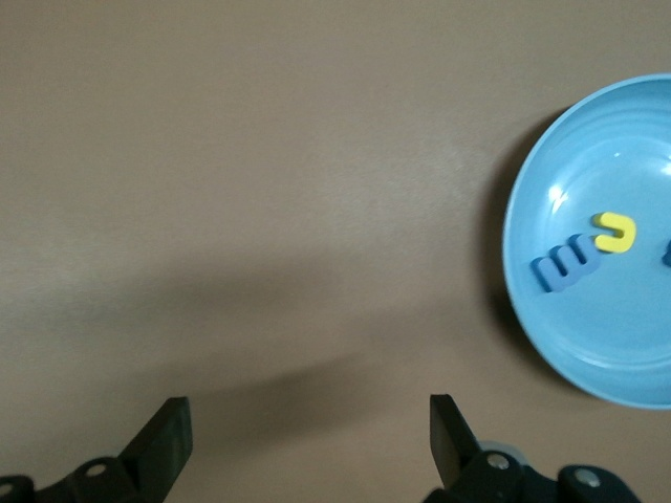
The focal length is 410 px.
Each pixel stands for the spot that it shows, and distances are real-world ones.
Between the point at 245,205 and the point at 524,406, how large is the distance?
21.7 centimetres

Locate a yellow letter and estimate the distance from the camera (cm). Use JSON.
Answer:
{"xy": [619, 231], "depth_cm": 24.8}

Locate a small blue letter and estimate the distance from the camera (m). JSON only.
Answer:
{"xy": [564, 266], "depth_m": 0.246}

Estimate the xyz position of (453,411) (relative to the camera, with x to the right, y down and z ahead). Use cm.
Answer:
(3.8, 5.2, 13.2)

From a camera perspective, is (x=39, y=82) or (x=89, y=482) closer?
(x=89, y=482)

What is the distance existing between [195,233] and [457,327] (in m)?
0.17

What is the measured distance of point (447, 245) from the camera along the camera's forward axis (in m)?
0.25

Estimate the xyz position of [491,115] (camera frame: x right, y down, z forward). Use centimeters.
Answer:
(9.6, -8.6, 25.3)

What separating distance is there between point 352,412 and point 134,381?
13.5cm

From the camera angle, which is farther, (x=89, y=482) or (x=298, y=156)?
(x=298, y=156)

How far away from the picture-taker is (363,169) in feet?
0.82

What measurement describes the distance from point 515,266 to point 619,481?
157 millimetres

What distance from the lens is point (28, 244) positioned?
0.24 metres

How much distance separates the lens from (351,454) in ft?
0.83

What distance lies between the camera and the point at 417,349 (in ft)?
0.83

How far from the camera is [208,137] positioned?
244 millimetres

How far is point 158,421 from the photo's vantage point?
0.13 metres

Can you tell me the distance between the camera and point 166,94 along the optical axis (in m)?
0.24
